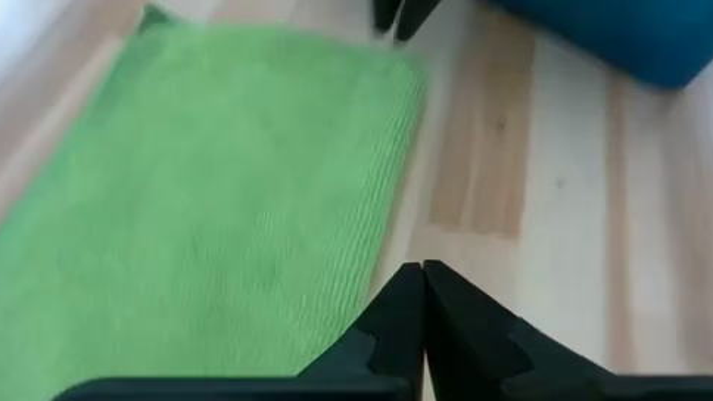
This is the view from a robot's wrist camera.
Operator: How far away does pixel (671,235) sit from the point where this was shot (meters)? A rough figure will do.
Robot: Somewhere near 0.19 m.
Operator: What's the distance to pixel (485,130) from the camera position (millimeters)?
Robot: Approximately 222 mm.
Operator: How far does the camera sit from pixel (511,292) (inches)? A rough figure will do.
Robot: Approximately 7 in.
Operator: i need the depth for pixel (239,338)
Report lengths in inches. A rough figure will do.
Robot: It's 7 in away.
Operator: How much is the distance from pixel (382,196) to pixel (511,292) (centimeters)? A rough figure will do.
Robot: Straight line: 6 cm.
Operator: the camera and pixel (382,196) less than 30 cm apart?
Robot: Yes
